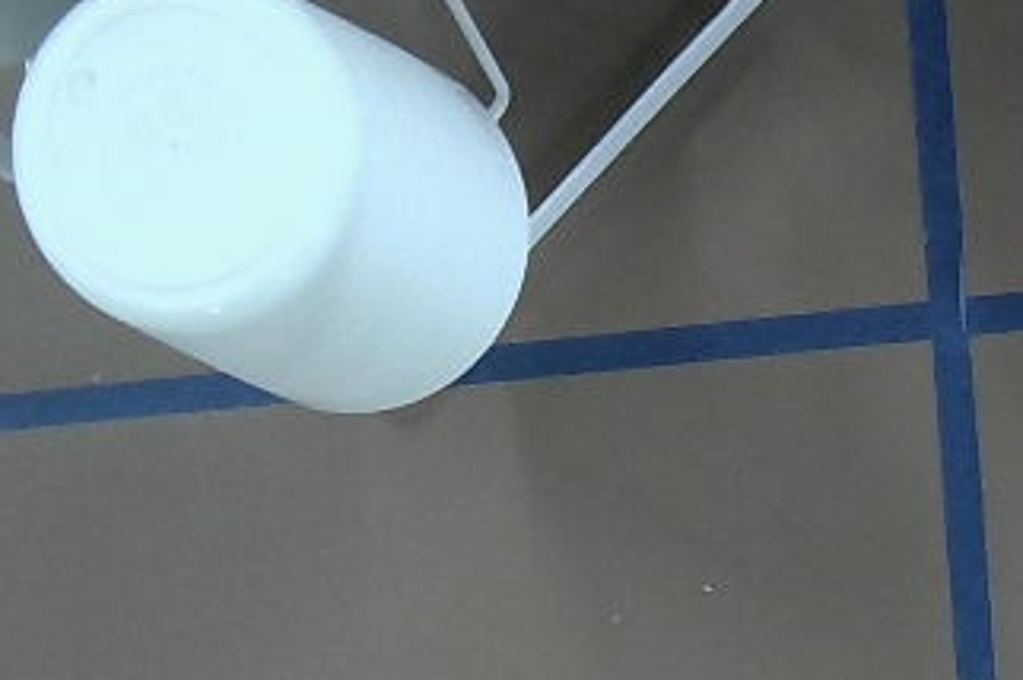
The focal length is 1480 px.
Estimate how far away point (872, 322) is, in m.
0.380
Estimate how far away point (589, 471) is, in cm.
39.0
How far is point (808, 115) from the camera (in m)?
0.379
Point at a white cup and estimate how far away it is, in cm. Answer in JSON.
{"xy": [252, 182], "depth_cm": 22.9}
